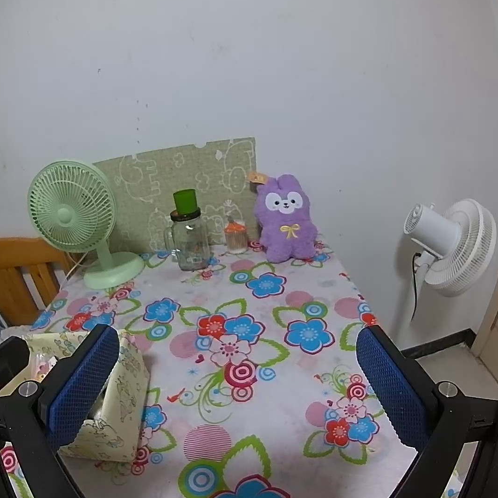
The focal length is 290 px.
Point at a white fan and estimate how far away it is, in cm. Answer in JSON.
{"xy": [458, 240], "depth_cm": 60.0}
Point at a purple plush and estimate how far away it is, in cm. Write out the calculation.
Pixel: (281, 206)
Edges: (260, 223), (309, 214)
Apparent size = √((309 - 260)² + (223 - 214)²) = 50 px
Physical size ≈ 11.9 cm
Distance = focal length × physical size / apparent size = 290 × 11.9 / 50 = 69.0 cm
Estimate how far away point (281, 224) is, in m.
0.658
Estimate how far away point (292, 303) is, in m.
0.522
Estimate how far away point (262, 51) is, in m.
0.600
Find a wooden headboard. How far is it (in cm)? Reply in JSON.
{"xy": [4, 284], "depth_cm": 80.9}
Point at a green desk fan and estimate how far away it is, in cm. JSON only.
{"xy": [72, 206], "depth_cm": 51.8}
